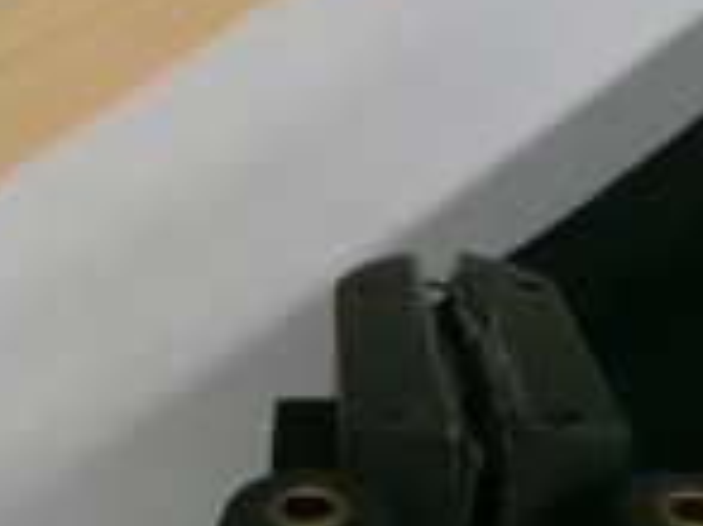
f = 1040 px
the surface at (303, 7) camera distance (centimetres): 29.1
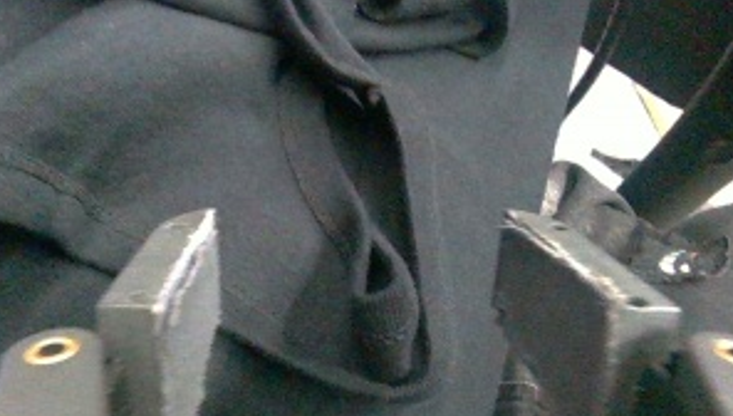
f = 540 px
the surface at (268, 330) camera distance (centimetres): 13.9
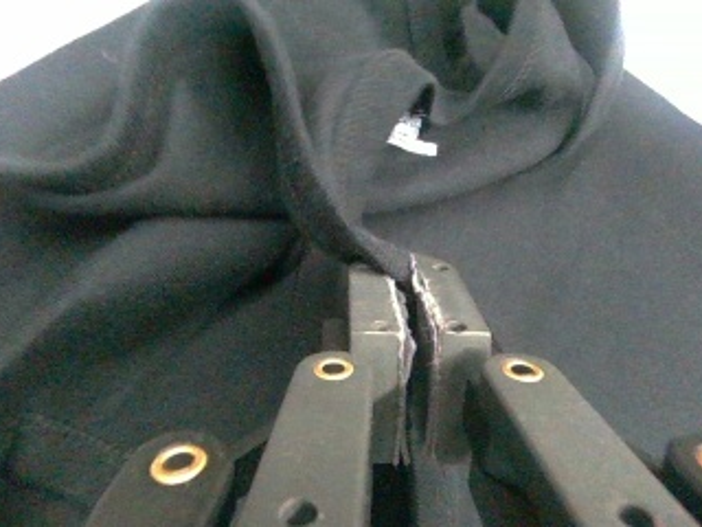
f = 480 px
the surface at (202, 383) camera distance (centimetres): 11.1
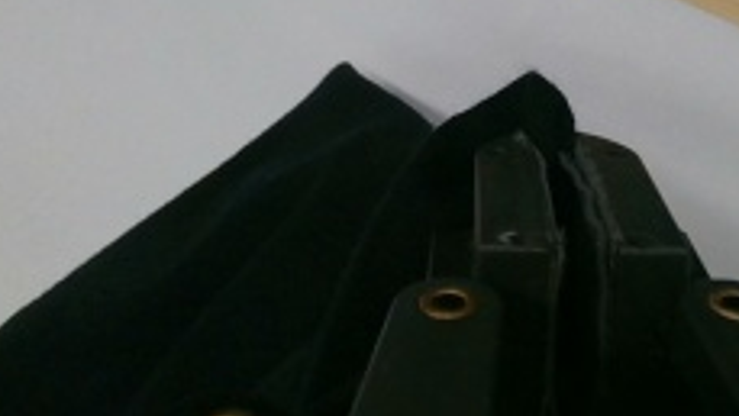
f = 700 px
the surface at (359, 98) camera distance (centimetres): 22.9
